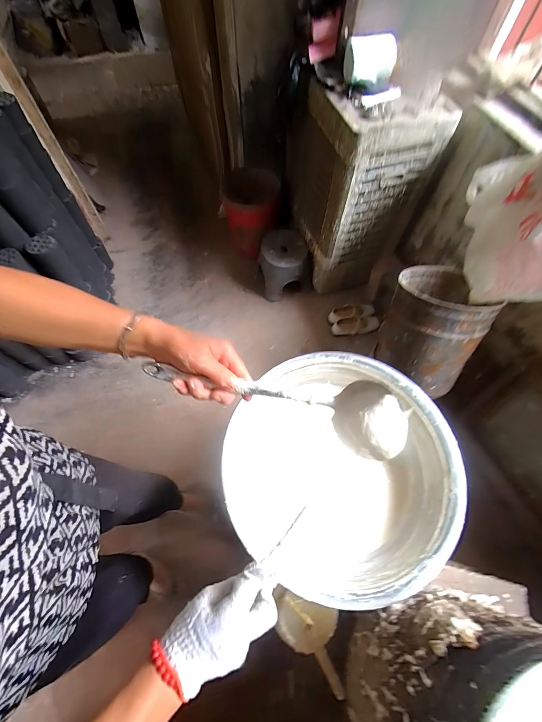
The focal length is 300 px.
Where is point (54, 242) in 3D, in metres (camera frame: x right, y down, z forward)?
(-0.864, -0.475, 1.199)

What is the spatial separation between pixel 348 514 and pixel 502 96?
1437 mm

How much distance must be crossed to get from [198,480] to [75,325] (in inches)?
39.10

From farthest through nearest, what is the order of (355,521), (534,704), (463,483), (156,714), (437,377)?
(437,377), (355,521), (463,483), (534,704), (156,714)

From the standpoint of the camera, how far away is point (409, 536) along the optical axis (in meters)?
0.679

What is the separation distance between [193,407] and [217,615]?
1068mm

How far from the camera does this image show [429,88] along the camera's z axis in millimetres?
1011

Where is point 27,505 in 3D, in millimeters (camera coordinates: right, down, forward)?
(-202, 120, 248)

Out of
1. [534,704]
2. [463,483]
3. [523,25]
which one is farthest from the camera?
[523,25]

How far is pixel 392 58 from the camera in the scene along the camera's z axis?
1.076 m

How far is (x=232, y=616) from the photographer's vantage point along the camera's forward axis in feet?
1.085

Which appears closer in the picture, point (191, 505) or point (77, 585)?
point (77, 585)

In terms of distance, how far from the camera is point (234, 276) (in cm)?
180.4

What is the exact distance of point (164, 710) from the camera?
0.304 meters

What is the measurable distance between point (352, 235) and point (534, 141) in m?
0.681

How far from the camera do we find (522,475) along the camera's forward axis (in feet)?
3.854

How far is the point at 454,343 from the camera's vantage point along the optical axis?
2.820 feet

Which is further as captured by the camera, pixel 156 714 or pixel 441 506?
pixel 441 506

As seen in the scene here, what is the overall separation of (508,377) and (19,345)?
2.136 metres

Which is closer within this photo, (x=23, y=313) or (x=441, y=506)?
(x=23, y=313)

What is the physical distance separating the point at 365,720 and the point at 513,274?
867 millimetres

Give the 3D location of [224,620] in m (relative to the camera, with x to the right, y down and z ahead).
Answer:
(-0.050, 0.283, 0.327)

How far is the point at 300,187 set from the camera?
171.1cm
